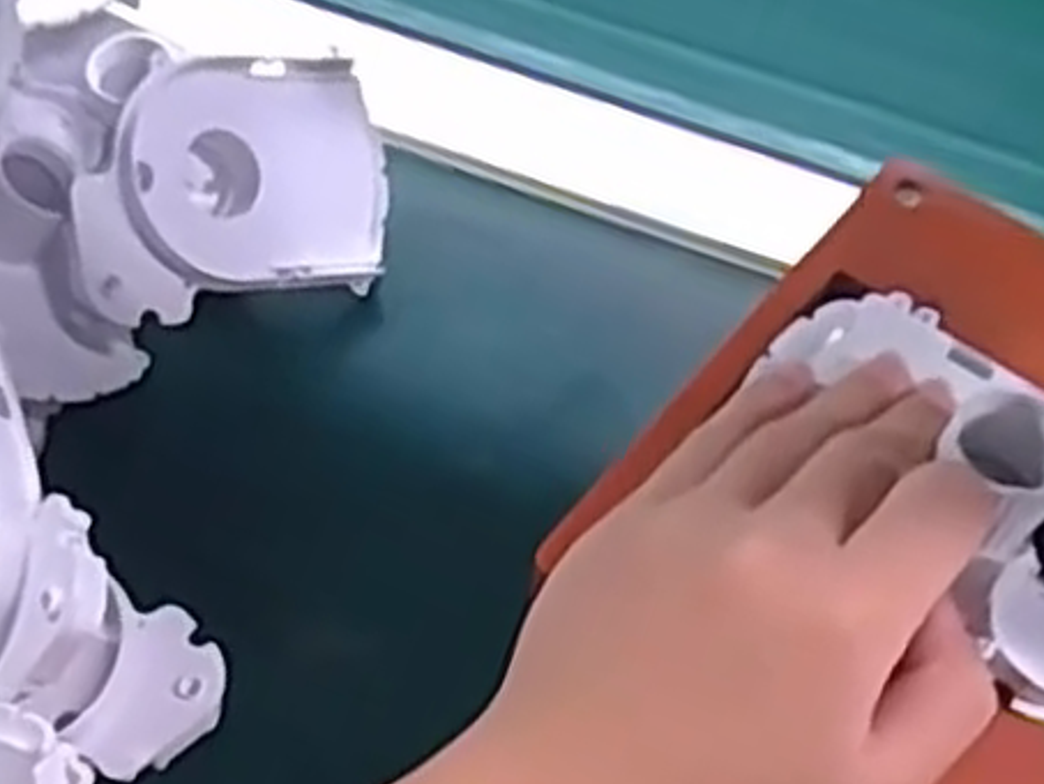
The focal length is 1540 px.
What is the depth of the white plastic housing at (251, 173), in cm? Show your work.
Endpoints: (116, 173), (386, 174)
Real span ≈ 7.8 cm
Apparent span = √((386 − 116)² + (174 − 173)²) = 270 px
Depth = focal length × real span ÷ apparent span = 1540 × 7.8 ÷ 270 = 44.5 cm
